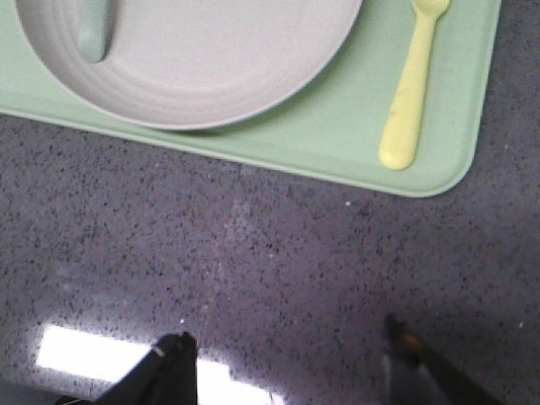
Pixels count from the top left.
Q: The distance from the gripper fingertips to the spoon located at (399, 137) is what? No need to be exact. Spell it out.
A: Two hundred twenty-seven millimetres.
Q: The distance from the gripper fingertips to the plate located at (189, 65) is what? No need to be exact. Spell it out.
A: Two hundred seventy millimetres.
